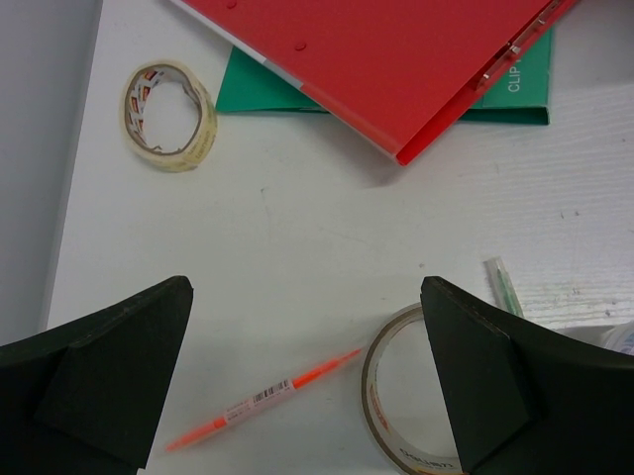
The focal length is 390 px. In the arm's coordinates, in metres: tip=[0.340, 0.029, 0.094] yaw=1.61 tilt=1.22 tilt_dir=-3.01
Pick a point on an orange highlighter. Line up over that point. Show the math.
Orange highlighter: at (263, 399)
Where the gripper would land: (350, 317)
Gap right in the image ≈ -0.054 m
Gap up in the image ≈ -0.048 m
Image right, in the arm's axes = (cos(yaw), sin(yaw)) = (cos(1.61), sin(1.61)) = (-0.039, 0.999)
Image up, in the arm's axes = (-sin(yaw), cos(yaw)) = (-0.999, -0.039)
Move = gap right * image right + gap up * image up = -0.054 * (-0.039, 0.999) + (-0.048) * (-0.999, -0.039) = (0.050, -0.052) m
Goal = tip + move = (0.340, 0.029) + (0.050, -0.052) = (0.390, -0.023) m
Length of the move = sqrt(0.050^2 + (-0.052)^2) = 0.072 m
Lined up already (within 0.02 m)? 0.072 >= 0.02, so no
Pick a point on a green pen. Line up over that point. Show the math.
Green pen: at (505, 287)
Where the gripper would land: (350, 317)
Gap right in the image ≈ 0.092 m
Gap up in the image ≈ 0.013 m
Image right, in the arm's axes = (cos(yaw), sin(yaw)) = (cos(1.61), sin(1.61)) = (-0.039, 0.999)
Image up, in the arm's axes = (-sin(yaw), cos(yaw)) = (-0.999, -0.039)
Move = gap right * image right + gap up * image up = 0.092 * (-0.039, 0.999) + 0.013 * (-0.999, -0.039) = (-0.017, 0.091) m
Goal = tip + move = (0.340, 0.029) + (-0.017, 0.091) = (0.323, 0.120) m
Length of the move = sqrt((-0.017)^2 + 0.091^2) = 0.093 m
Lined up already (within 0.02 m)? 0.093 >= 0.02, so no
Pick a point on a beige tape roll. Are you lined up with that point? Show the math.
Beige tape roll: at (203, 130)
Where the gripper would land: (350, 317)
Gap right in the image ≈ -0.105 m
Gap up in the image ≈ 0.141 m
Image right, in the arm's axes = (cos(yaw), sin(yaw)) = (cos(1.61), sin(1.61)) = (-0.039, 0.999)
Image up, in the arm's axes = (-sin(yaw), cos(yaw)) = (-0.999, -0.039)
Move = gap right * image right + gap up * image up = -0.105 * (-0.039, 0.999) + 0.141 * (-0.999, -0.039) = (-0.137, -0.110) m
Goal = tip + move = (0.340, 0.029) + (-0.137, -0.110) = (0.203, -0.081) m
Length of the move = sqrt((-0.137)^2 + (-0.110)^2) = 0.176 m
Lined up (within 0.02 m)? 0.176 >= 0.02, so no
